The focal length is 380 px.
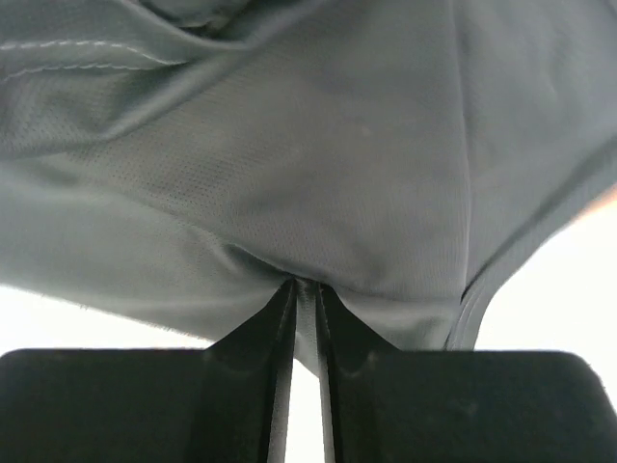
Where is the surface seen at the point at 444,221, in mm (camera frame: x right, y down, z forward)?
(47, -5, 130)

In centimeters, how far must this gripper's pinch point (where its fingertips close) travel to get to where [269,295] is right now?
3.2

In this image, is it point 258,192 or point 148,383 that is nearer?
point 148,383

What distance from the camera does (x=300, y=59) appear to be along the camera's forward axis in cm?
10.3

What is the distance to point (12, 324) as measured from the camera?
170 mm

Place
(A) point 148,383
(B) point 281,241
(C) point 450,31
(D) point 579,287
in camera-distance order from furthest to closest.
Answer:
1. (D) point 579,287
2. (B) point 281,241
3. (C) point 450,31
4. (A) point 148,383

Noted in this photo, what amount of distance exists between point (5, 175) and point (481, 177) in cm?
15.1

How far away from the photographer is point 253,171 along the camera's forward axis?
0.116 meters

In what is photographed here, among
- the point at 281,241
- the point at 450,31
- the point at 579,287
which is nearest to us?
the point at 450,31

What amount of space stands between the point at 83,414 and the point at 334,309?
0.082 m

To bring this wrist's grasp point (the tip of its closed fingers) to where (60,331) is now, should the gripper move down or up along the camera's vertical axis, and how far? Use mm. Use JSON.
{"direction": "down", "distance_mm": 24}

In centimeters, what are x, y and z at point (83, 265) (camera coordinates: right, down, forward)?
(-8.1, 1.1, 13.5)

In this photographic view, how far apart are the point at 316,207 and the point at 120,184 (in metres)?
0.061

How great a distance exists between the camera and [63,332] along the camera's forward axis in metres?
0.170

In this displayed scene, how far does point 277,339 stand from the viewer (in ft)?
0.298

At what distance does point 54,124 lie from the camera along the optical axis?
0.102 metres

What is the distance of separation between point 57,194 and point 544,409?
137mm

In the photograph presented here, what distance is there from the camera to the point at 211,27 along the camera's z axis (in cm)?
9.8

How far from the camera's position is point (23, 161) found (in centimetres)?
11.2

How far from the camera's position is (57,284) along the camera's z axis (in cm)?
13.9

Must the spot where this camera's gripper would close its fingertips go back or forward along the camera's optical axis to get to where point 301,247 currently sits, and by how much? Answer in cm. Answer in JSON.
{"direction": "back", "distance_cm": 2.2}

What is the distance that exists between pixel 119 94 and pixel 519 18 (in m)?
0.111

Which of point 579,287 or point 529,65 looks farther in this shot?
point 579,287

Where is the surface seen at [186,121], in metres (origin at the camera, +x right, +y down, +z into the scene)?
(-0.035, -0.033, 0.109)

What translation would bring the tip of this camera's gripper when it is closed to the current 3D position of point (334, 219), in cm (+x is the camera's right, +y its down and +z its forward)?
(1.0, -2.5, -2.2)

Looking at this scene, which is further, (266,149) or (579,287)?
(579,287)

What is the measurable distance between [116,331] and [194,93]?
0.385 feet
